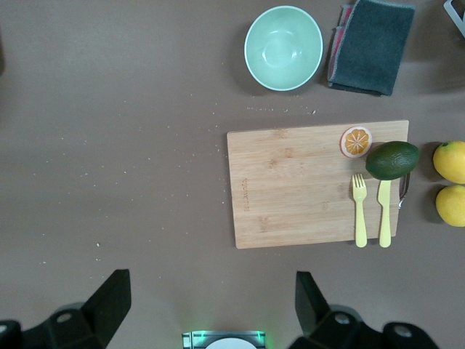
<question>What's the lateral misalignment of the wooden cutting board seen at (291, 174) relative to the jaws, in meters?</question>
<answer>0.122 m right, roughly.</answer>
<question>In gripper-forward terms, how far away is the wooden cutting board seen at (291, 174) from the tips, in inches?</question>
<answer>Still 14.4 in.</answer>
